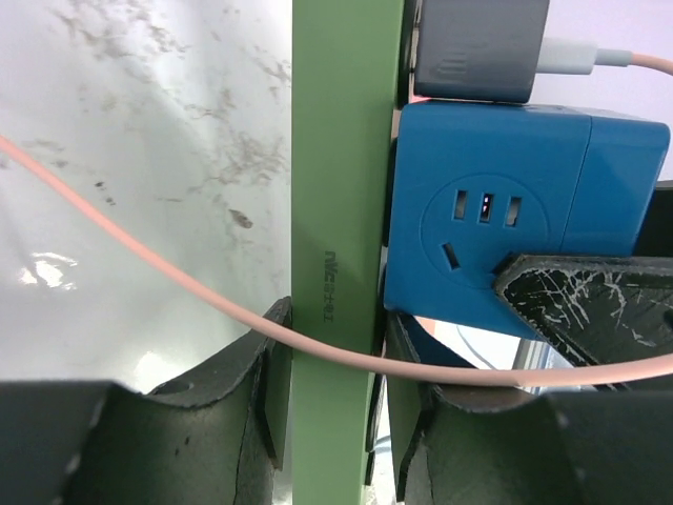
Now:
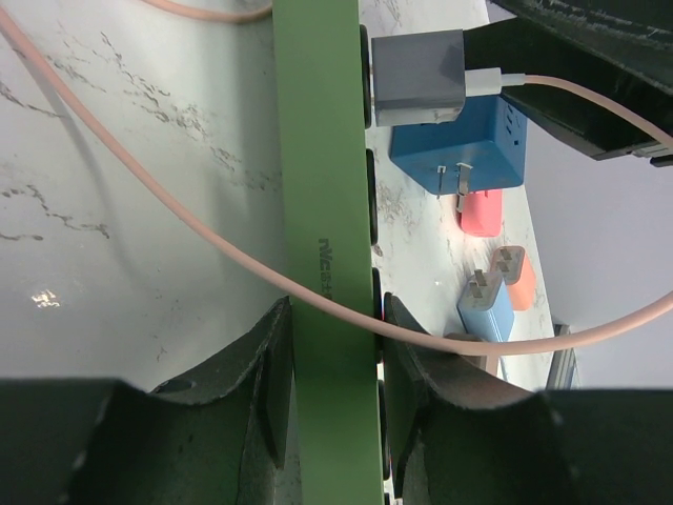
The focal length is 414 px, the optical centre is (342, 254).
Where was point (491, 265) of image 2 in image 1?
hidden
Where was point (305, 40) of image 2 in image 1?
out of view
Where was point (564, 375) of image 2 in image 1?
hidden
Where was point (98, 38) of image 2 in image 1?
out of view
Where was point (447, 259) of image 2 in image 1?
hidden
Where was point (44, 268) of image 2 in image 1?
out of view
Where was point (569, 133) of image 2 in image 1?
moved
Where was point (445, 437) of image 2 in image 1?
on the gripper
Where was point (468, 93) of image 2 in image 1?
moved
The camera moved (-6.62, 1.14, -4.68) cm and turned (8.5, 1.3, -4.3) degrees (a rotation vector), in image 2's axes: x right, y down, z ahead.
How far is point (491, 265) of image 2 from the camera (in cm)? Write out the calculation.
Match in image 1: hidden, so can't triangulate
Depth ≈ 36.3 cm
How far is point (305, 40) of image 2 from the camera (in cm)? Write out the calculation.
Match in image 1: out of view, so can't triangulate
Depth ≈ 13.3 cm
